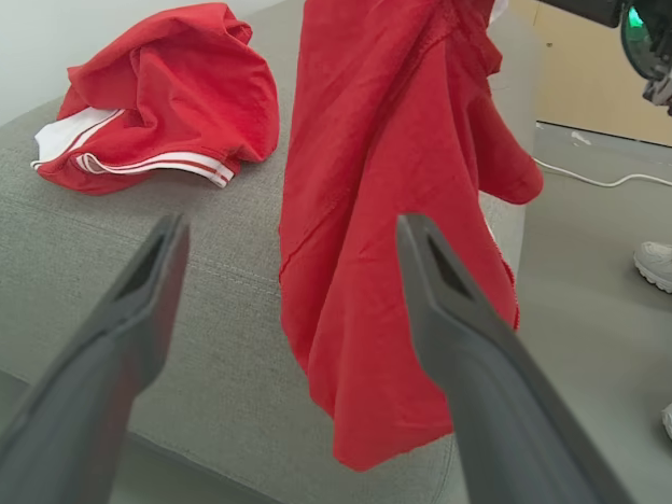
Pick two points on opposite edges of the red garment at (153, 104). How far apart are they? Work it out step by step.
Actual span ≈ 12.5 cm
Edges: (148, 19), (157, 168)
Span in pixels = √((157 - 148)² + (168 - 19)²) = 149 px
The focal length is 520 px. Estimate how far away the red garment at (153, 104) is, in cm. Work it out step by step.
Depth = focal length × actual span / span in pixels = 520 × 12.5 / 149 = 43.6 cm
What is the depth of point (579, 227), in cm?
105.6
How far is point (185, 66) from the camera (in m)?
0.439
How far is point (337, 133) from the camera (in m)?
0.243
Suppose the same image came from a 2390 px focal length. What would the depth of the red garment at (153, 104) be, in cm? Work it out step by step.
Depth = focal length × actual span / span in pixels = 2390 × 12.5 / 149 = 200.5 cm
